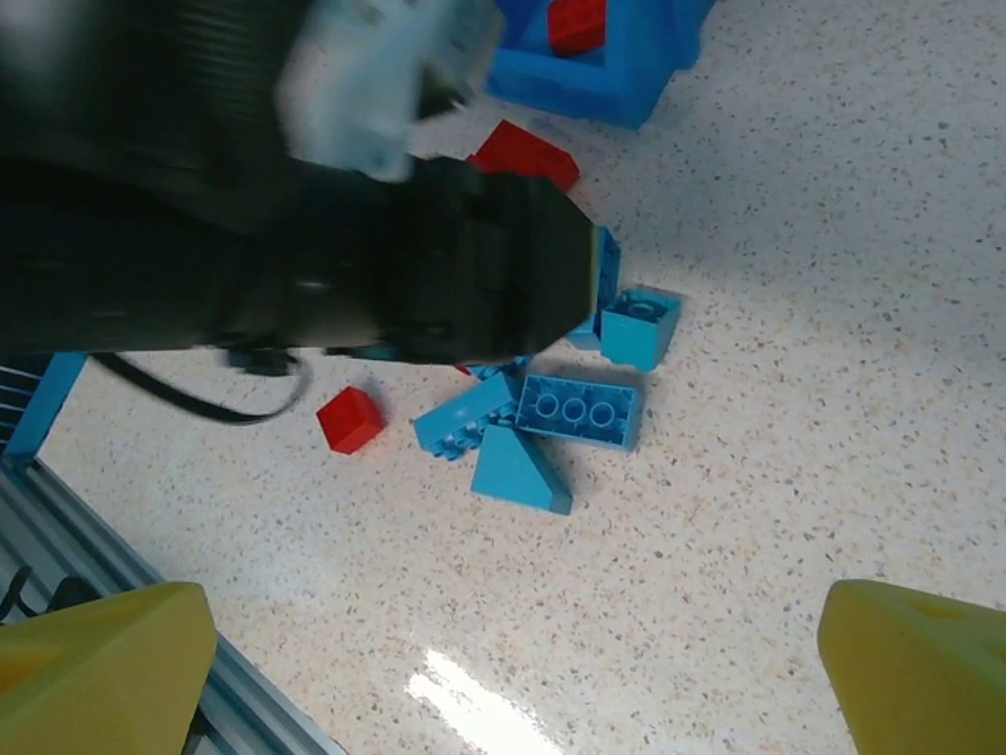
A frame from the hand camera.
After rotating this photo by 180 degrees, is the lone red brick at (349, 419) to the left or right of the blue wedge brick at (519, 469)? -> right
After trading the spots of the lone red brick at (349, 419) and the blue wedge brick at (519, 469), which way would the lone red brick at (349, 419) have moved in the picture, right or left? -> right
